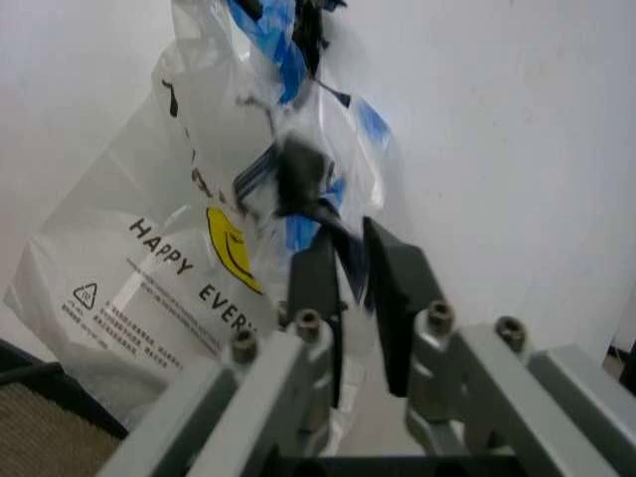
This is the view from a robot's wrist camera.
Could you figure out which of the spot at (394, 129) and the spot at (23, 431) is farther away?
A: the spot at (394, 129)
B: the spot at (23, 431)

B

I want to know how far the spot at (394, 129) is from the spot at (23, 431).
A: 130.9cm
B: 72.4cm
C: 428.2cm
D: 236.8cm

B

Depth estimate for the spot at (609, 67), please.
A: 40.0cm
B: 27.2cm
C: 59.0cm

A

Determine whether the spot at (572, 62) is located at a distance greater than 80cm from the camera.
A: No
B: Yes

A

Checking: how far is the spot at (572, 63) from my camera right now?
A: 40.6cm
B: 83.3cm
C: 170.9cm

A

